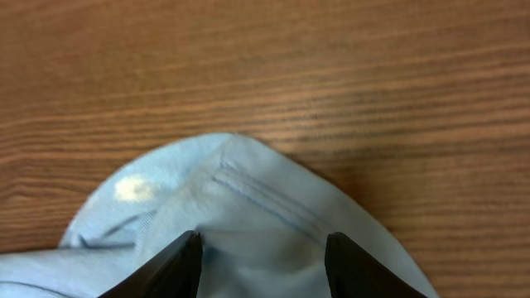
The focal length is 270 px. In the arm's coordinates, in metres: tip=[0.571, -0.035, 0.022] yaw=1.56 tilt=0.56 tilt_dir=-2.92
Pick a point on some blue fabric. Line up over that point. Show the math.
Blue fabric: at (212, 185)
Going straight down, the gripper lands at: (268, 236)
Offset right in the picture ≈ -0.025 m
Offset up in the picture ≈ 0.021 m
Picture right, in the arm's axes = (cos(yaw), sin(yaw)) = (cos(1.56), sin(1.56)) = (0.011, 1.000)
Picture up, in the arm's axes = (-sin(yaw), cos(yaw)) = (-1.000, 0.011)
Move = offset right × picture right + offset up × picture up = -0.025 × (0.011, 1.000) + 0.021 × (-1.000, 0.011) = (-0.021, -0.025) m
New position = tip + move = (0.571, -0.035) + (-0.021, -0.025) = (0.550, -0.060) m
Length of the move = √((-0.021)² + (-0.025)²) = 0.033 m
Already lined up (within 0.02 m)? 0.033 ≥ 0.02, so no
